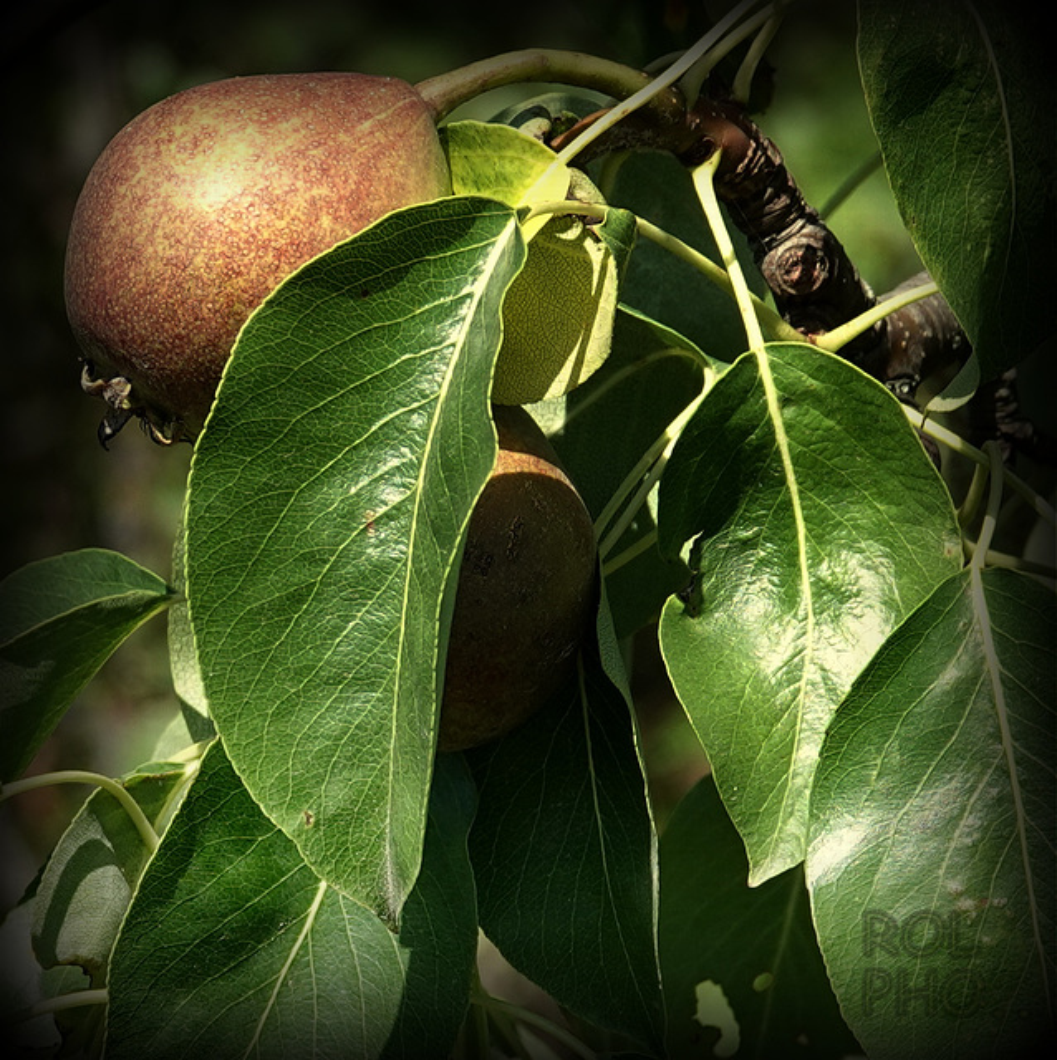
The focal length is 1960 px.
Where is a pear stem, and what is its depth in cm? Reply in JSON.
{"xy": [544, 72], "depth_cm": 29.8}
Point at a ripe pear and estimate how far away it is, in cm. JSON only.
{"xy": [227, 222], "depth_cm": 26.7}
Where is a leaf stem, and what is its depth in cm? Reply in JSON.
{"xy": [681, 252], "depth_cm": 30.4}
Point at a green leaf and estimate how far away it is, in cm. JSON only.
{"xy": [347, 527], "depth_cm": 25.9}
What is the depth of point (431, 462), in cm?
25.8
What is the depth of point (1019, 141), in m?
0.285
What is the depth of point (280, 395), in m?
0.259
